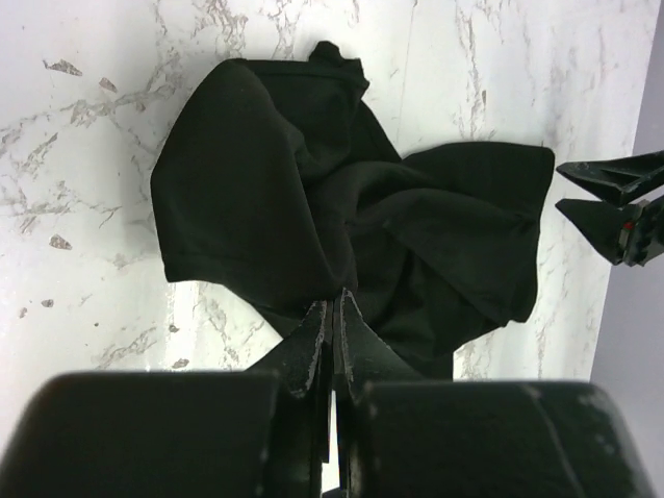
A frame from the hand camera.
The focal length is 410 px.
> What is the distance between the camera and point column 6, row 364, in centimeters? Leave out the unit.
21.7
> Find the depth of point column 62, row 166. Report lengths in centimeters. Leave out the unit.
21.8
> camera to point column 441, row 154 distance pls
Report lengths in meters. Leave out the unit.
0.374
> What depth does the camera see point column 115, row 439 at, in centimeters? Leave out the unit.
3.1
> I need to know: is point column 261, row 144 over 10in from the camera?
No
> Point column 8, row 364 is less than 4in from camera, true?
No
